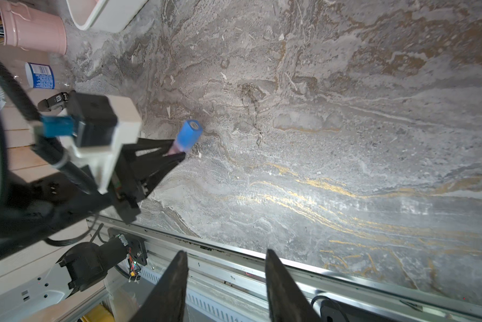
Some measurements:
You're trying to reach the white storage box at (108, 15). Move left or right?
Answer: left
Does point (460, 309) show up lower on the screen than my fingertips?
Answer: yes
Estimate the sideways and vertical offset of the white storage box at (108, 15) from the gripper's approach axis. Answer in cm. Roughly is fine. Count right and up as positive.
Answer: (-19, 15)
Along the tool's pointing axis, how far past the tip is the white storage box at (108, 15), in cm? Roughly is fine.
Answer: 28
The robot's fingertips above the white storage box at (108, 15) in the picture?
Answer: no
